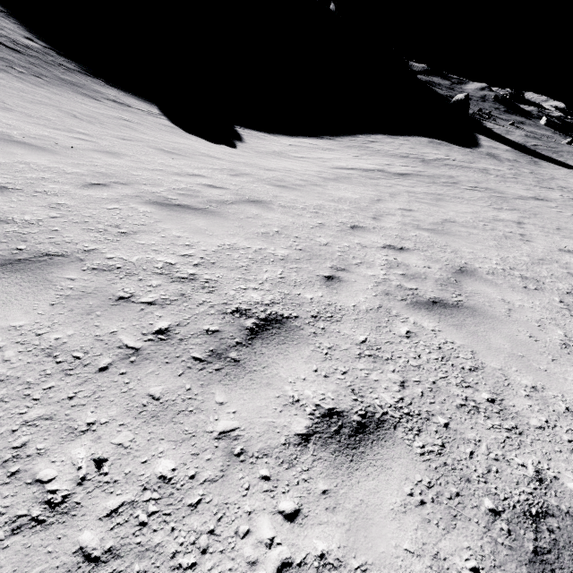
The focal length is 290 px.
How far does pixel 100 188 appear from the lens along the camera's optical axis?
4590mm

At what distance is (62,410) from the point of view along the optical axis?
1.57 metres

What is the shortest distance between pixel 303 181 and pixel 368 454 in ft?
29.8

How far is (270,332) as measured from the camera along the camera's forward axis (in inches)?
98.6

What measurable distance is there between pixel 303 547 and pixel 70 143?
8784 mm

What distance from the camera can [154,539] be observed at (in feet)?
4.07

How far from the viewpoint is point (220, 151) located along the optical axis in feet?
41.2

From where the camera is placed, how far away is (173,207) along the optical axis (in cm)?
460

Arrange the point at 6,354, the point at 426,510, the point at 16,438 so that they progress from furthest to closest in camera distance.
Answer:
the point at 6,354 > the point at 426,510 > the point at 16,438

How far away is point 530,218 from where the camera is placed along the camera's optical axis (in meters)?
10.9

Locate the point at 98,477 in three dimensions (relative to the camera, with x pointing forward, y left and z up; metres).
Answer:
(1.37, 0.89, -0.91)

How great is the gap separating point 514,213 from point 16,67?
23873 millimetres

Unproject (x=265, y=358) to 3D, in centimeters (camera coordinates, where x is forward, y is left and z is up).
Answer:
(224, 16, -56)

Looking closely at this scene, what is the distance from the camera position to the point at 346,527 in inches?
56.1

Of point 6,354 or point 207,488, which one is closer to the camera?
point 207,488

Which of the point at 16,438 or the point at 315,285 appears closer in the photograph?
the point at 16,438

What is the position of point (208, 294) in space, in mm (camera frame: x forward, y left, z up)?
(2723, 744, -72)

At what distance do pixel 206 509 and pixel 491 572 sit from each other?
1423 mm

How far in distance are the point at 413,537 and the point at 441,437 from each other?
0.73 meters

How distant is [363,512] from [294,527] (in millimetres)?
382

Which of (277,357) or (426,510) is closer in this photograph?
(426,510)

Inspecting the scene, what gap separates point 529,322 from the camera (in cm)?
372

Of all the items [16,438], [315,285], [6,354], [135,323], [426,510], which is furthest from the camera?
[315,285]
